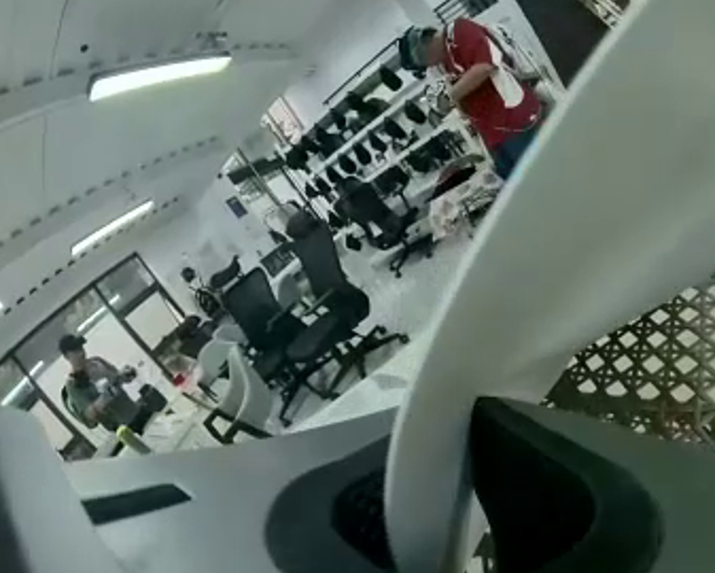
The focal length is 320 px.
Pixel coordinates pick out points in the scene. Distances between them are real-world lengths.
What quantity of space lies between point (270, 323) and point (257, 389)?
36.51 inches

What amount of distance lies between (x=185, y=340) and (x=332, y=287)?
92.88 inches

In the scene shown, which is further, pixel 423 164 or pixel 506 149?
pixel 423 164

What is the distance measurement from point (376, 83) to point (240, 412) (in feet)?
9.895

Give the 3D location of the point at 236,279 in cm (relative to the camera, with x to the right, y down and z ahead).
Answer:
(-101.2, -4.9, 279.7)

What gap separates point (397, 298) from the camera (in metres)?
3.035

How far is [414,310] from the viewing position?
258.9 cm

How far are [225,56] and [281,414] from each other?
2.918 meters

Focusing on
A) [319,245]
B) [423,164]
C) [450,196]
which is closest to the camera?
[450,196]

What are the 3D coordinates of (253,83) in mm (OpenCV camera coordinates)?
(-1496, -2514, 3831)

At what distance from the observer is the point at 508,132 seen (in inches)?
55.50

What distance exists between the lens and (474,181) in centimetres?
169.6

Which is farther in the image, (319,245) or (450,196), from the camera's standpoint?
(319,245)

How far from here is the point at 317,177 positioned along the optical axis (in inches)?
149.10

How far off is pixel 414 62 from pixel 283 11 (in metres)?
2.266

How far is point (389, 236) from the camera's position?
3.308 metres

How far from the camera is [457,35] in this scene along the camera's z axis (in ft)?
4.243

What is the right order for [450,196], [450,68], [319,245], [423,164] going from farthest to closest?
[423,164], [319,245], [450,196], [450,68]

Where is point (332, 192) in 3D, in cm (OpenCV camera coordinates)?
(-33.5, -111.1, 384.8)

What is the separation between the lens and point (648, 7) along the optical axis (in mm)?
40

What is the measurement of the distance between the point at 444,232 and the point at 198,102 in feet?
11.074

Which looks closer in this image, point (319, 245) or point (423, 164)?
point (319, 245)

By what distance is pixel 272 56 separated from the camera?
3.293 meters
